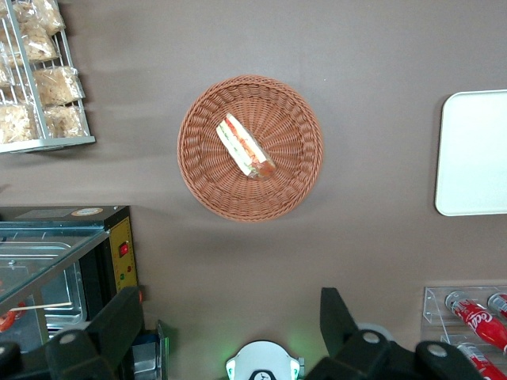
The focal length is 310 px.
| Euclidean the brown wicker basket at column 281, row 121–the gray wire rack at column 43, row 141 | 0.44 meters |
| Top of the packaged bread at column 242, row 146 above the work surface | 0.13 meters |
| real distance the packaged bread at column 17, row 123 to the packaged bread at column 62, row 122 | 0.08 meters |
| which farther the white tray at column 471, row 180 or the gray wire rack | the white tray |
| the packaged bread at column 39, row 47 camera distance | 0.60 meters |
